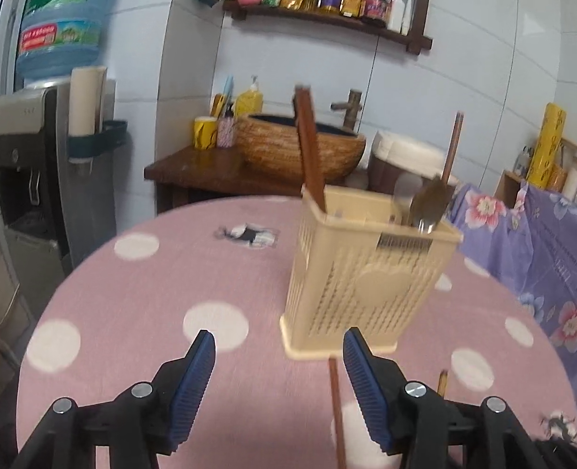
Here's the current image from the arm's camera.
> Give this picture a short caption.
Utensil holder on a dotted pink table
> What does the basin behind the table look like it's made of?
Wood, by the look of it
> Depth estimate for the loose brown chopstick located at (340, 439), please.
19.7 centimetres
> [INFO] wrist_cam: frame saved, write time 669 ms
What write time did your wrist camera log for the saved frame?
The logged write time was 669 ms.
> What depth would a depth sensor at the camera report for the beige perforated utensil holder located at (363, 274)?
22.4 centimetres
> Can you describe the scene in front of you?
I'm looking at a table covered with a pink cloth with pale dots, where a beige container holds a few utensils and some thin sticks lie nearby. Behind it are a water dispenser, a wooden basin with a tap, and a shelf on a pale tiled wall. My two black gripper fingers show at the bottom of the view.
